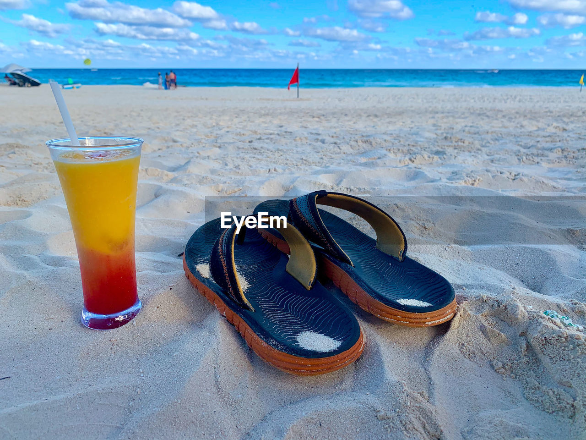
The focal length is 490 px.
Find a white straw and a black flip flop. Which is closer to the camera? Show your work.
White straw: at (64, 112), depth ≈ 41.9 cm
Black flip flop: at (366, 259), depth ≈ 56.4 cm
Comparison: 41.9 < 56.4
Closer to the camera: white straw
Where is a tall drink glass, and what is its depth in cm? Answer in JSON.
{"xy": [102, 222], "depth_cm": 43.0}
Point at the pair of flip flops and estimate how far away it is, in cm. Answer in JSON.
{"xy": [293, 287], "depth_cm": 50.7}
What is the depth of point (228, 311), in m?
0.454
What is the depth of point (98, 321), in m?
0.455
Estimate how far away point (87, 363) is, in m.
0.420
